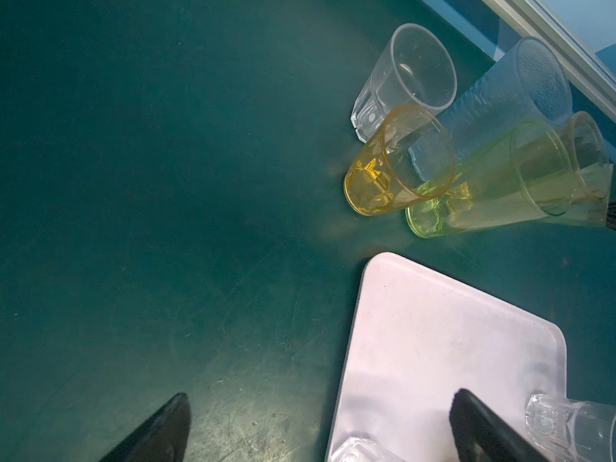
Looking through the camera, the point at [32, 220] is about twenty centimetres away.
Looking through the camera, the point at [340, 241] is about twenty-nine centimetres away.
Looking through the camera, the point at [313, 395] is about twenty-four centimetres away.
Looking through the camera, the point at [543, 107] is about twenty-four centimetres away.
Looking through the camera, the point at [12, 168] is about twenty centimetres away.
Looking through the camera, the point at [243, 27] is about thirty centimetres away.
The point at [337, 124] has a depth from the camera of thirty-two centimetres.
